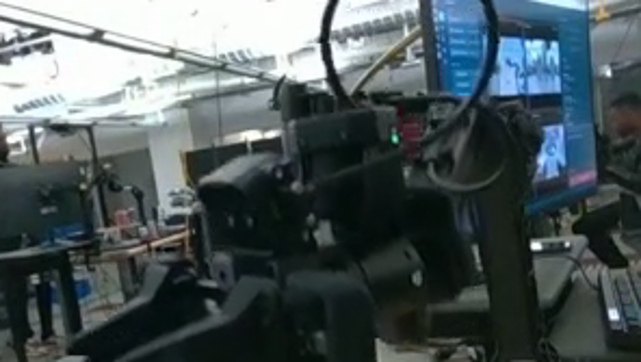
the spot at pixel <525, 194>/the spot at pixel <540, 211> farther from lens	The spot at pixel <540, 211>
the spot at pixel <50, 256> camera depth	414 centimetres
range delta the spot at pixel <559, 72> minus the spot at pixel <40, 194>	-274 centimetres
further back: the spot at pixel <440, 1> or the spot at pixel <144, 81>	The spot at pixel <144, 81>
